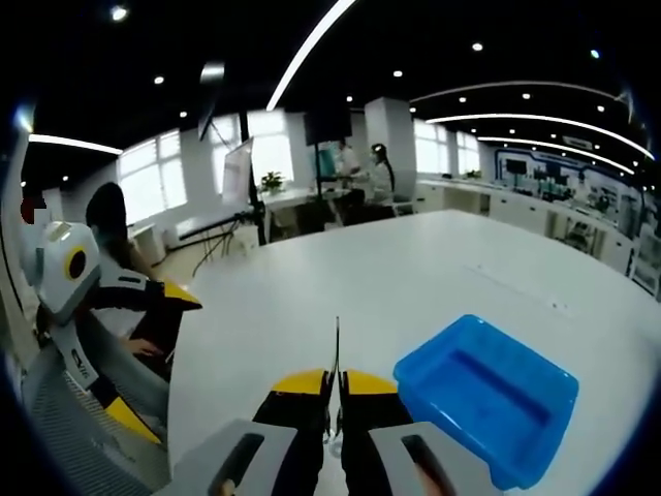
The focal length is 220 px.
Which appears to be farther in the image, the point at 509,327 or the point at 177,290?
the point at 509,327

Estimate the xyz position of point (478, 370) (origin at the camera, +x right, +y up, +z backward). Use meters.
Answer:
(0.161, -0.114, -0.181)

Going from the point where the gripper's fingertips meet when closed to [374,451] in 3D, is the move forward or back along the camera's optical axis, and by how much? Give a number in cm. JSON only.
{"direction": "back", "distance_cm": 8.3}

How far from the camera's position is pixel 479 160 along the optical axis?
480.5cm

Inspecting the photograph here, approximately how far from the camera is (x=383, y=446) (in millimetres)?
43

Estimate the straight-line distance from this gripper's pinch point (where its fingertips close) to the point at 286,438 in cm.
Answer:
8.1

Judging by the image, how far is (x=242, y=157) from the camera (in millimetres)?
646

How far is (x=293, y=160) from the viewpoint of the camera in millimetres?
4151

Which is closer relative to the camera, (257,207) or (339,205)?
(257,207)

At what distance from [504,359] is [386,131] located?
14.302ft

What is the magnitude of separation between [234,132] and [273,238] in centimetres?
300.9

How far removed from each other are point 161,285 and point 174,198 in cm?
457.2

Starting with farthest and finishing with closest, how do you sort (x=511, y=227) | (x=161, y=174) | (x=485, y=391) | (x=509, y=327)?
(x=161, y=174) > (x=511, y=227) > (x=509, y=327) > (x=485, y=391)

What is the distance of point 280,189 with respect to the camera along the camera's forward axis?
313.0 cm

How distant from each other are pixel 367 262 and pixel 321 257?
4.57 inches

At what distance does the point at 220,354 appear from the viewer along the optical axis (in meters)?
0.252

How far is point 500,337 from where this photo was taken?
0.545 ft

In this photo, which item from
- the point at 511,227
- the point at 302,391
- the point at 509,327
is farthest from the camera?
the point at 511,227

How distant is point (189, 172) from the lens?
3.336 meters

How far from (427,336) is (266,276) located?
0.345 m

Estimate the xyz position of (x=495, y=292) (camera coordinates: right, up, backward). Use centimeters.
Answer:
(29.2, -4.7, -31.1)

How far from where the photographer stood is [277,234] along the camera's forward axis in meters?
2.265

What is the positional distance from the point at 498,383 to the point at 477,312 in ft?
0.457

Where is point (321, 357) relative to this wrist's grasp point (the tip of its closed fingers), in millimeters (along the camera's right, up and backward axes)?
(-17, -46, -120)

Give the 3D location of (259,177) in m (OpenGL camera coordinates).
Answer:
(-1.469, 1.806, -3.987)

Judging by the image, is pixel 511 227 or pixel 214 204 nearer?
pixel 511 227

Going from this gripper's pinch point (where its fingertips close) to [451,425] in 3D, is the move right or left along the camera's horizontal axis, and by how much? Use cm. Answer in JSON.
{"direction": "right", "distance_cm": 8.1}
